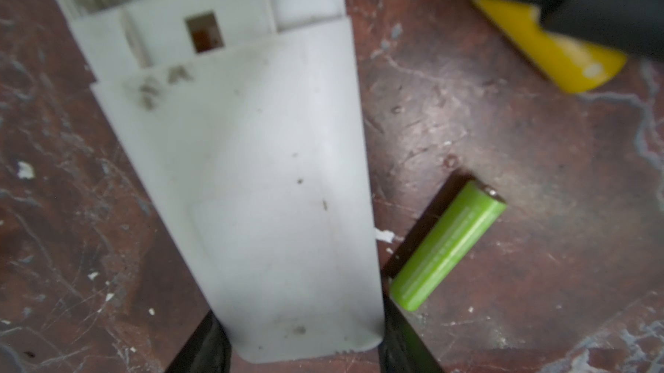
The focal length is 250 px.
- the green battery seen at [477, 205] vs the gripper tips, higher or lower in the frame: higher
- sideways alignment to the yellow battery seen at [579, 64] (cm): 6 to the right
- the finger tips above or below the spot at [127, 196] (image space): below
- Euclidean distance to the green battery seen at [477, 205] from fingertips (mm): 69
